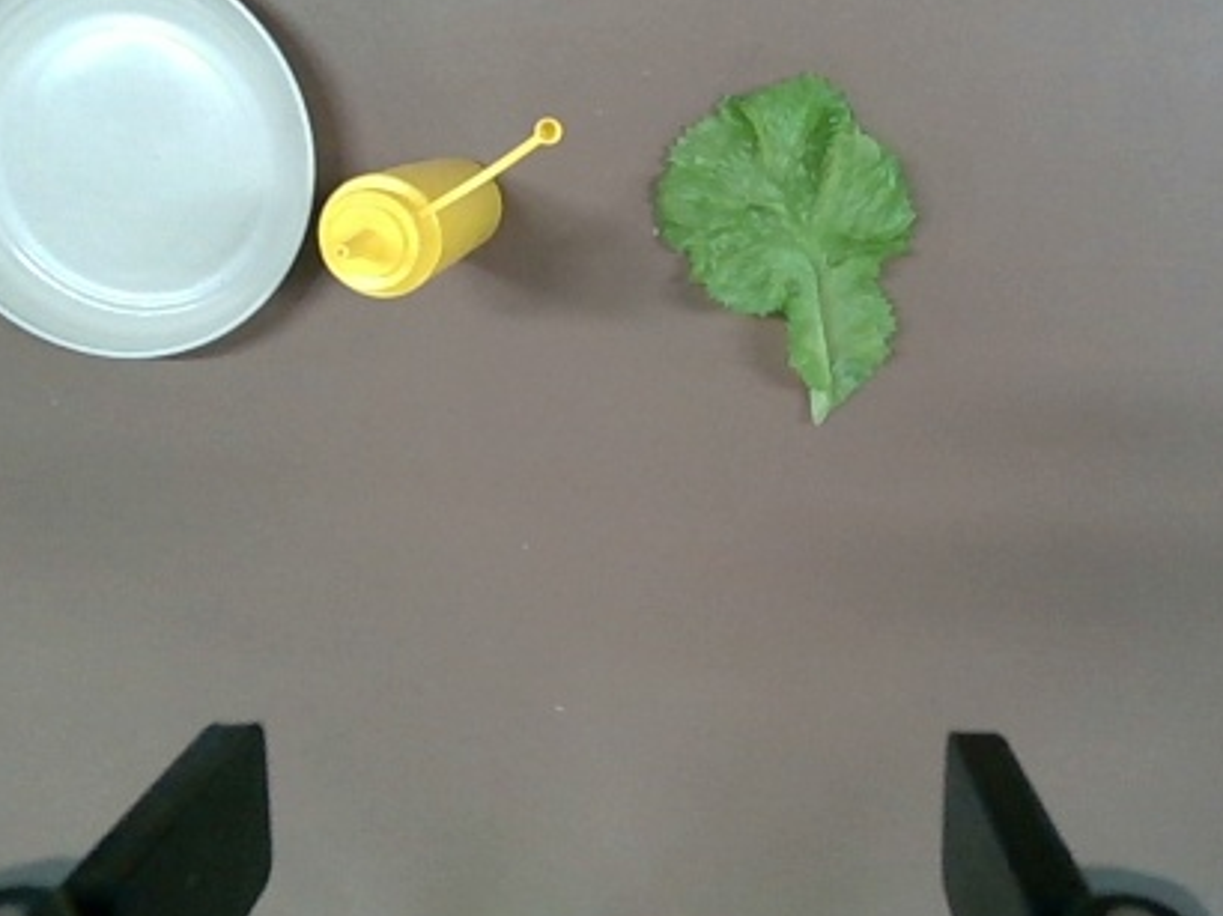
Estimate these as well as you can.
Input: The green lettuce leaf at (783, 201): how wide (inches)? Just the number.
Output: 5.5
